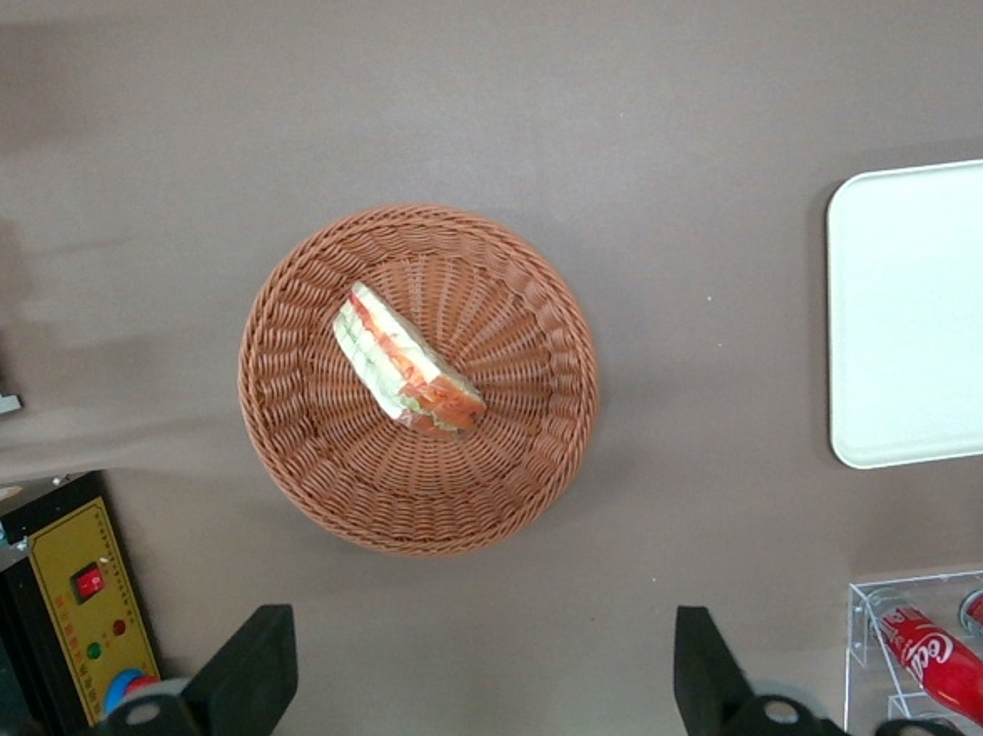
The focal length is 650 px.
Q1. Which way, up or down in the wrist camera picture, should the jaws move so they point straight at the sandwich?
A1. Shift up.

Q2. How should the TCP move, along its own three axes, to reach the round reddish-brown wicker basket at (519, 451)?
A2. You'd move 0.002 m to the left, 0.055 m down and 0.415 m forward.

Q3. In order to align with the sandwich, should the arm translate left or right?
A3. Confirmed: left.

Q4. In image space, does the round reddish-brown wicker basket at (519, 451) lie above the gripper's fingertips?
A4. Yep.

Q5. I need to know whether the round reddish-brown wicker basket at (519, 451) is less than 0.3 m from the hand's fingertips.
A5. Nope

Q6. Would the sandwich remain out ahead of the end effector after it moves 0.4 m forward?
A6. Nope

